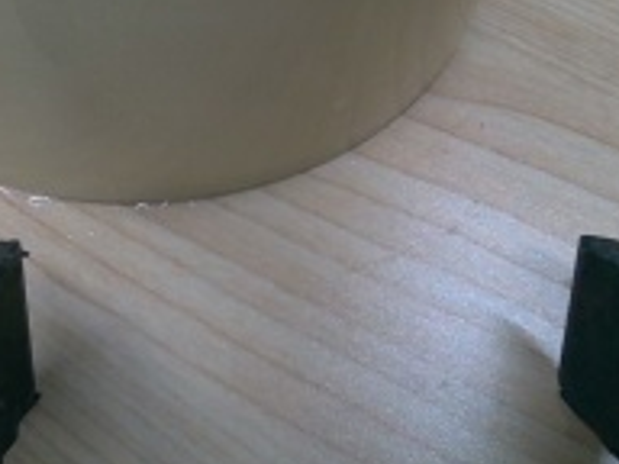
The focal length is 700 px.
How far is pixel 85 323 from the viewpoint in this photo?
0.343 ft

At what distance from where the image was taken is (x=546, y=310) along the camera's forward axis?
113mm

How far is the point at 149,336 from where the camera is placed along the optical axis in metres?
0.105

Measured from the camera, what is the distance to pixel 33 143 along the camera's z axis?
99mm

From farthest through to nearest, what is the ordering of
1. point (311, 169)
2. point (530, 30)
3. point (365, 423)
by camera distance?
point (530, 30) → point (311, 169) → point (365, 423)

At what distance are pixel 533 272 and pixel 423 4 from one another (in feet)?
0.150

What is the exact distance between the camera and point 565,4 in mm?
146

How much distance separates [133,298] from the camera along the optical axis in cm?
10.7

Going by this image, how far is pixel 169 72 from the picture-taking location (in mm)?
86

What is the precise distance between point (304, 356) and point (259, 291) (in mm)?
12

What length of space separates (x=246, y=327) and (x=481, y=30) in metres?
0.077

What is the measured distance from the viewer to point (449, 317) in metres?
0.111

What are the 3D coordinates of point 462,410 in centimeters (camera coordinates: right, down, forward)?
(2.2, 2.6, 10.4)

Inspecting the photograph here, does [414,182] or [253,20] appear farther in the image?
[414,182]

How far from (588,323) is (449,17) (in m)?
0.053

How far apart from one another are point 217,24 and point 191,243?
0.137 ft

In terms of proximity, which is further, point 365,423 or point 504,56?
point 504,56

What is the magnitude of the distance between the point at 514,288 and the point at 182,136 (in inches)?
2.24

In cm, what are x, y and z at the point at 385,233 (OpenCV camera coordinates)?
(1.2, 0.0, 11.7)

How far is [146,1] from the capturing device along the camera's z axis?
7.5cm

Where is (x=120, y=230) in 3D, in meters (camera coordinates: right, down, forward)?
(-0.031, 0.000, 0.113)

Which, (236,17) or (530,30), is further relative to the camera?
(530,30)

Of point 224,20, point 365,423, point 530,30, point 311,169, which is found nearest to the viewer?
point 224,20
